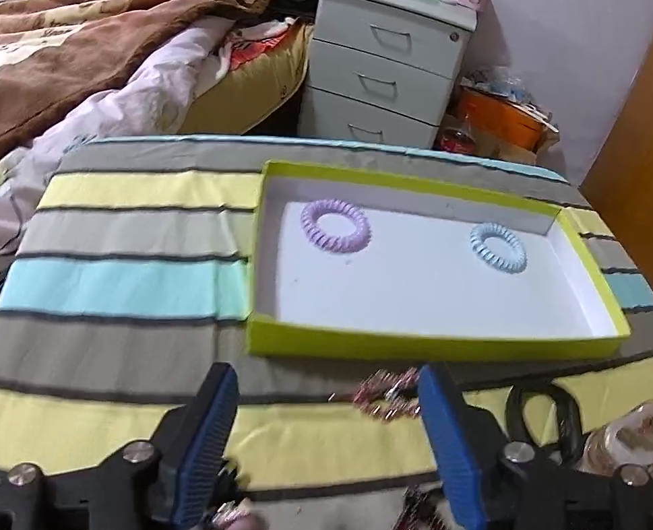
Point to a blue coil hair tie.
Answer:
(498, 250)

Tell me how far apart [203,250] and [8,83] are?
0.544 metres

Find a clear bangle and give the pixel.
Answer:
(639, 441)

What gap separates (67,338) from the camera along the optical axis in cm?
20.6

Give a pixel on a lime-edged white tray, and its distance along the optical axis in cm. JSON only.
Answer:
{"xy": [434, 340], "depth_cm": 21.8}

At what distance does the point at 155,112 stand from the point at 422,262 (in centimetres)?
46.2

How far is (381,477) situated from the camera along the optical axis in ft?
0.624

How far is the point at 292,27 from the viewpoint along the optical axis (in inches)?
38.10

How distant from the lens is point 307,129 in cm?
114.5

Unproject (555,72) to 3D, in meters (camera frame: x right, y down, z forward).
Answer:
(0.797, -0.670, 1.169)

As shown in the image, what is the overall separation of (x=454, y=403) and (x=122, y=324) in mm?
198

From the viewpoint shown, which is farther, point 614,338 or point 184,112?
point 184,112

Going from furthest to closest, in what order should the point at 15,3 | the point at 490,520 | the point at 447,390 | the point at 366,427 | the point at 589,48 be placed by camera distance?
1. the point at 589,48
2. the point at 15,3
3. the point at 366,427
4. the point at 447,390
5. the point at 490,520

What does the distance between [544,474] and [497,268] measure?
0.269 metres

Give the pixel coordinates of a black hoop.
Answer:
(545, 424)

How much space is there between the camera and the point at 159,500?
0.064 meters

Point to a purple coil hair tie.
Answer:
[336, 225]

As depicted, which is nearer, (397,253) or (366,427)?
(366,427)

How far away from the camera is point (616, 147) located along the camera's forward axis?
1.108 meters

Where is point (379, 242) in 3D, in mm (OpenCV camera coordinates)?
(39, -17, 309)

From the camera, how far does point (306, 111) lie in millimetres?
1110

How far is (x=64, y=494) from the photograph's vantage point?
61mm

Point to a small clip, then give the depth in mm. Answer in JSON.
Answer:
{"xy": [235, 525], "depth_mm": 159}
